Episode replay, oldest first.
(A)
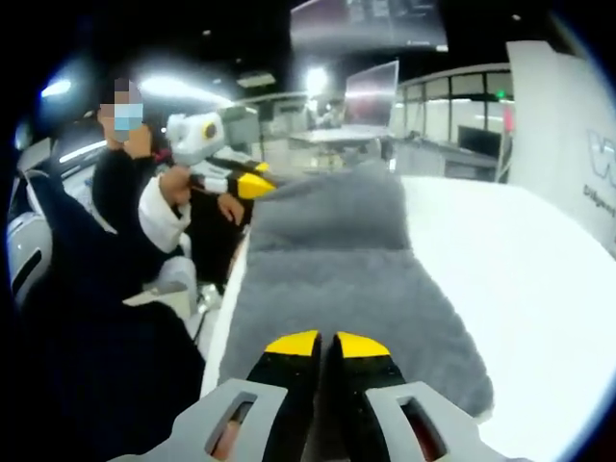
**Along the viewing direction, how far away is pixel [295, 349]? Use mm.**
About 88 mm.

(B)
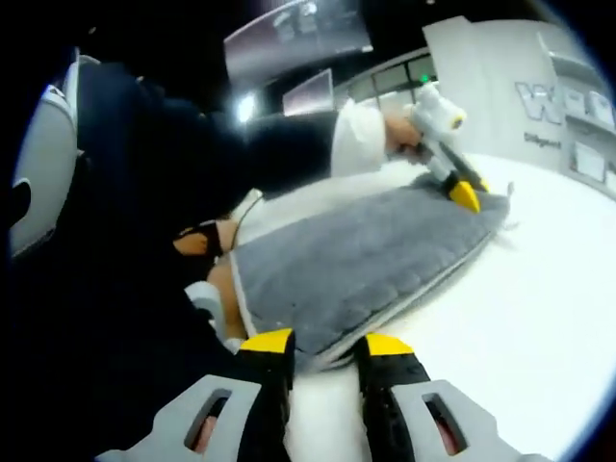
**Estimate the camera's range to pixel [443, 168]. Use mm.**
Its depth is about 232 mm.

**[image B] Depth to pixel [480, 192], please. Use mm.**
Around 217 mm.

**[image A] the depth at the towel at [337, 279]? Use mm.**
I'd say 179 mm.

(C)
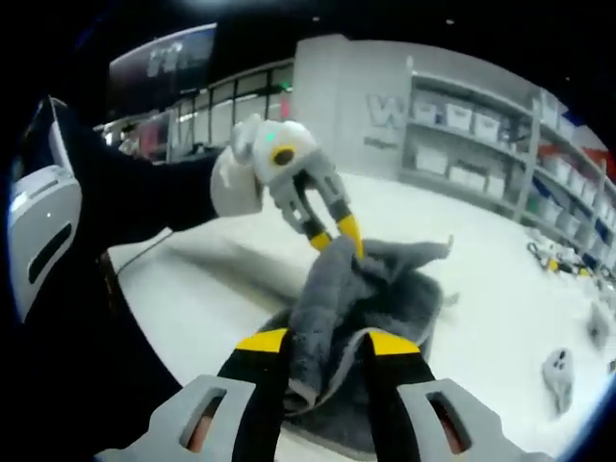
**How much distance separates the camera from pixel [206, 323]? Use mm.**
About 231 mm.

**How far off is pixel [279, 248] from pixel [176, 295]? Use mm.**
About 221 mm, straight-line.

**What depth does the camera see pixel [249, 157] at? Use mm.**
It's 200 mm away.

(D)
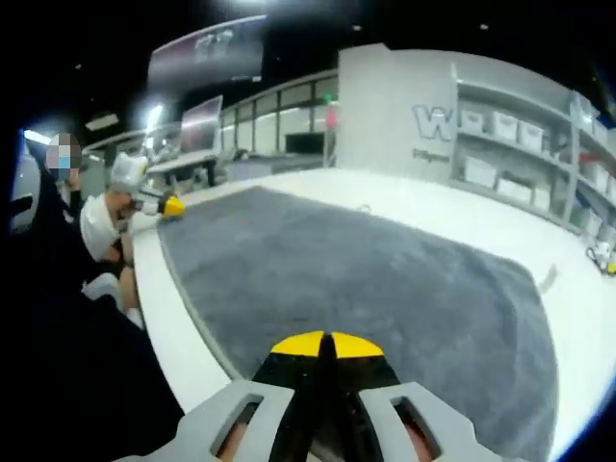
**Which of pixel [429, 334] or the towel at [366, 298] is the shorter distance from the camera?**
Pixel [429, 334] is closest.

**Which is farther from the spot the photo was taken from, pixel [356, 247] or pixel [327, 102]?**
Pixel [327, 102] is more distant.

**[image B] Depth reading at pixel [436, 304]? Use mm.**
Looks like 132 mm.

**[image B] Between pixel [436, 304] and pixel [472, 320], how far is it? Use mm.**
approx 32 mm

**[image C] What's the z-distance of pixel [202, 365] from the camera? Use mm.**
It's roughly 177 mm from the lens.

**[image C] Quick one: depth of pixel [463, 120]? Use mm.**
1386 mm.

